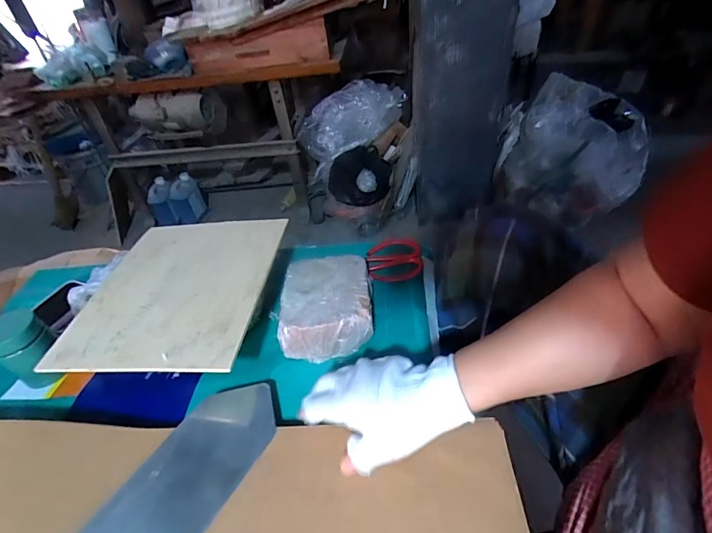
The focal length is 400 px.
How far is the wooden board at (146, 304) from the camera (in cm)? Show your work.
Edge pixels: (34, 371), (287, 220)
Physical size ≈ 39.1 cm
Size in the image = √((287 − 34)² + (371 − 220)²) = 295 px
Depth = focal length × physical size ÷ size in the image = 400 × 39.1 ÷ 295 = 53.0 cm
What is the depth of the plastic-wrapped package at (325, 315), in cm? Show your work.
Edge pixels: (325, 257), (325, 361)
Physical size ≈ 14.0 cm
Size in the image = 361 − 257 = 104 px
Depth = focal length × physical size ÷ size in the image = 400 × 14.0 ÷ 104 = 53.8 cm
